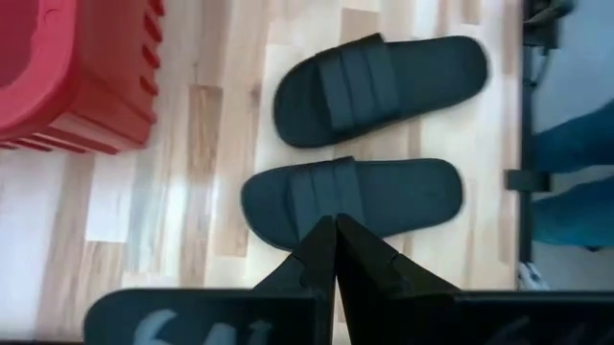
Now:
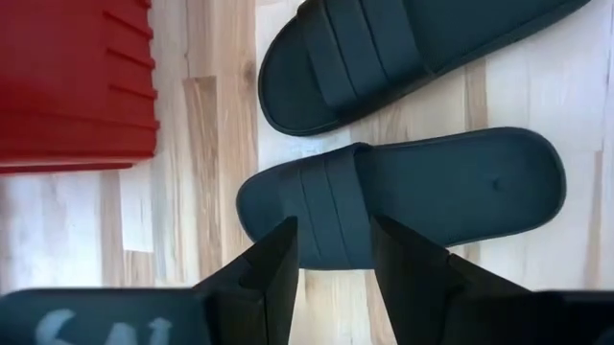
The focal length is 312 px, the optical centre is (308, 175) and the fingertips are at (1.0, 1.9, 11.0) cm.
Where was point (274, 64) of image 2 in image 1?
[288, 88]
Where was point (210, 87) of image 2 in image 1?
[217, 96]
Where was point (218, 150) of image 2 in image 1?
[216, 151]
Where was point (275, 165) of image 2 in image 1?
[272, 168]
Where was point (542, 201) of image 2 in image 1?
[451, 206]
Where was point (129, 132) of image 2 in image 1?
[134, 118]
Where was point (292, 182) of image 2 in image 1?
[302, 181]
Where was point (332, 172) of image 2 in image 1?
[338, 175]
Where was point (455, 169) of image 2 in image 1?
[405, 181]
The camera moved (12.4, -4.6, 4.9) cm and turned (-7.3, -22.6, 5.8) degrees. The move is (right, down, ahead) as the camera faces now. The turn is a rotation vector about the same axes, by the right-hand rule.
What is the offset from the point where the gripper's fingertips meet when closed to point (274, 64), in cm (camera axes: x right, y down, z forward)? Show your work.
In image 1: (288, 88)
Lens distortion: small
Without the rotation = (288, 88) rotated by (7.3, 22.6, -5.8) degrees = (405, 33)
Disparity in x = 405 - 274 = 131 px
Pixels from centre = 405 - 308 = 97 px
Depth = (focal length · move right - pixels from centre · move ahead) / disparity = (312 · 12.4 - 97 · 4.9) / 131 = (3868.8 - 475.3) / 131 = 3393.5 / 131 = 25.9 cm
Right of the camera = (x - centre x) · depth / focal length = (274 - 308) · 25.9 / 312 = -2.8 cm
Down from the camera = (y - centre y) · depth / focal length = (64 - 175) · 25.9 / 312 = -9.2 cm
Offset = (right, down, depth) - fingertips = (-2.8, -9.2, 25.9) - (1.0, 1.9, 11.0) = (-3.8, -11.1, 14.9) cm
Between the fingers? no
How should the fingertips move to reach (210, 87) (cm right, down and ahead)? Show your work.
In image 1: (217, 96)
Lens distortion: small
Without the rotation = (217, 96) rotated by (7.3, 22.6, -5.8) degrees = (332, 59)
Disparity in x = 332 - 210 = 122 px
Pixels from centre = 332 - 308 = 24 px
Depth = (focal length · move right - pixels from centre · move ahead) / disparity = (312 · 12.4 - 24 · 4.9) / 122 = (3868.8 - 117.6) / 122 = 3751.2 / 122 = 30.7 cm
Right of the camera = (x - centre x) · depth / focal length = (210 - 308) · 30.7 / 312 = -9.6 cm
Down from the camera = (y - centre y) · depth / focal length = (87 - 175) · 30.7 / 312 = -8.7 cm
Offset = (right, down, depth) - fingertips = (-9.6, -8.7, 30.7) - (1.0, 1.9, 11.0) = (-10.6, -10.6, 19.7) cm
Between the fingers? no
